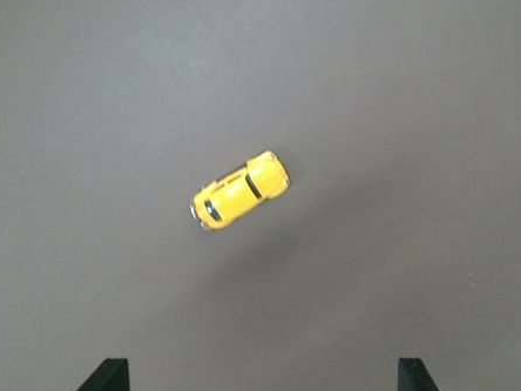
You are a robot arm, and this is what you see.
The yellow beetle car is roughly five centimetres across.
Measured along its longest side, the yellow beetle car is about eleven centimetres.
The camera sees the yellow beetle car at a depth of forty-eight centimetres.
